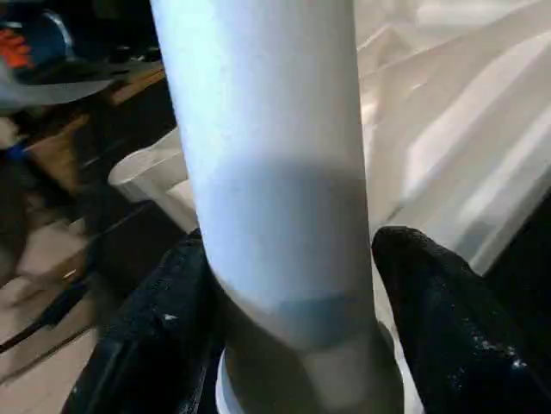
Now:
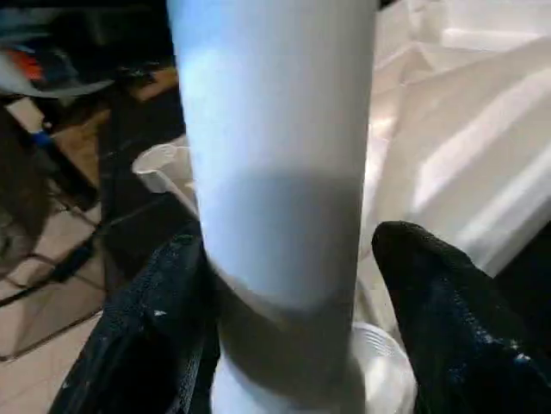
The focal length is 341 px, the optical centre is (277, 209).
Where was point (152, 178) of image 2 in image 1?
[131, 187]
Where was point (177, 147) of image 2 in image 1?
[156, 151]
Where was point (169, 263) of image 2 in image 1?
on the gripper
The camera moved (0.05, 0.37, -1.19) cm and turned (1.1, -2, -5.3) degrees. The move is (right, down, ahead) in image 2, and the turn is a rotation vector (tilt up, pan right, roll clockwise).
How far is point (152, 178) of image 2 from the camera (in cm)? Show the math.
In image 1: (131, 187)
Lens distortion: small
Without the rotation = (131, 187) rotated by (-1.1, 2, 5.3) degrees = (147, 181)
Parallax in x = 147 - 152 = -5 px, too small to triangulate
Depth: about 40.1 cm
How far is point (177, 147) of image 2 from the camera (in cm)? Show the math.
In image 1: (156, 151)
Lens distortion: small
Without the rotation = (156, 151) rotated by (-1.1, 2, 5.3) degrees = (175, 148)
Parallax in x = 175 - 177 = -2 px, too small to triangulate
Depth: about 40.0 cm
